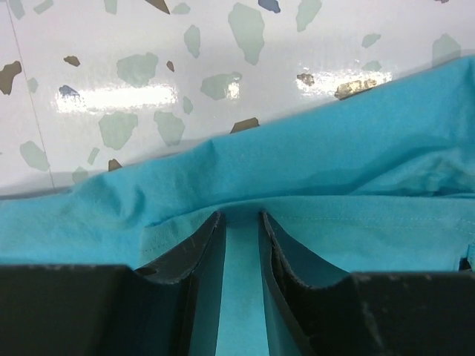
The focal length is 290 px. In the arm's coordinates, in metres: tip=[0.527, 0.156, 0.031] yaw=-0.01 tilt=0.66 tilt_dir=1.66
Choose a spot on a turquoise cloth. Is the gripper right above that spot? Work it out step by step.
Turquoise cloth: at (365, 176)
Going straight down, the gripper lands at: (241, 213)
Gap right in the image ≈ 0.064 m
Gap up in the image ≈ 0.021 m
Image right, in the arm's axes = (cos(yaw), sin(yaw)) = (cos(-0.01), sin(-0.01)) = (1.000, -0.010)
Image up, in the arm's axes = (-sin(yaw), cos(yaw)) = (0.010, 1.000)
Move = gap right × image right + gap up × image up = 0.064 × (1.000, -0.010) + 0.021 × (0.010, 1.000) = (0.064, 0.020) m
Goal = tip + move = (0.527, 0.156) + (0.064, 0.020) = (0.591, 0.176) m
Distance to move = √(0.064² + 0.020²) = 0.067 m
Lined up (within 0.02 m)? 0.067 ≥ 0.02, so no
